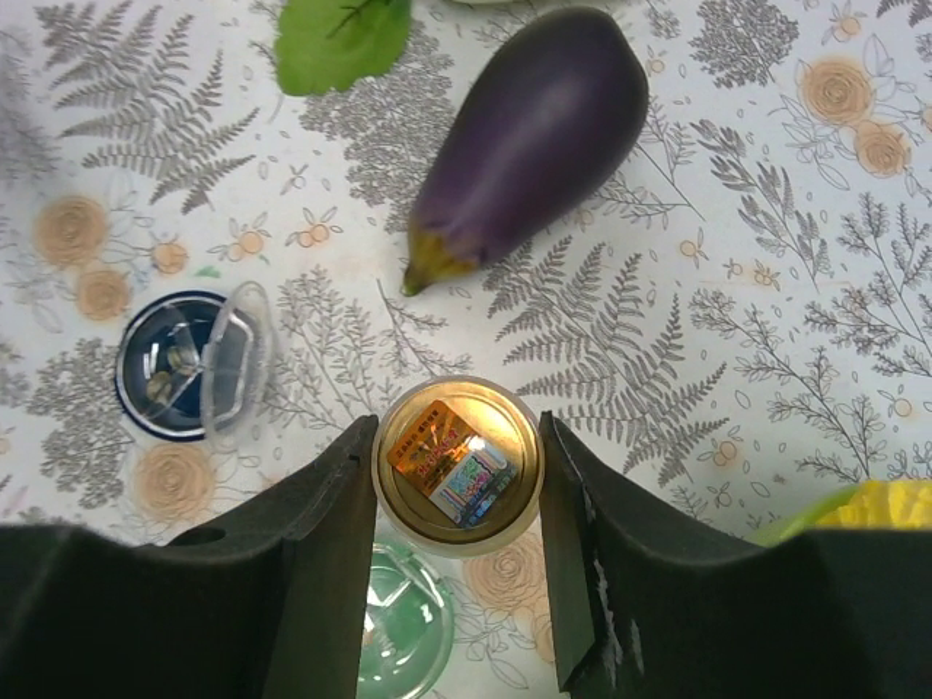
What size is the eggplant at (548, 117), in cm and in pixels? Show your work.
Real size ≈ 13.3 cm
Opposite edges: (409, 258), (625, 41)
Size in the image = √((625 − 409)² + (258 − 41)²) = 306 px
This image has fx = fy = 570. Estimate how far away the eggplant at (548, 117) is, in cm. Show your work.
Depth = focal length × real size / size in the image = 570 × 13.3 / 306 = 24.8 cm
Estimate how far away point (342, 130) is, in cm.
31.2
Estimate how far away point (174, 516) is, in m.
0.281
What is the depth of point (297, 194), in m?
0.306
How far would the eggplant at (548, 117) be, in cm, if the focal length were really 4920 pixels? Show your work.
Depth = focal length × real size / size in the image = 4920 × 13.3 / 306 = 213.8 cm
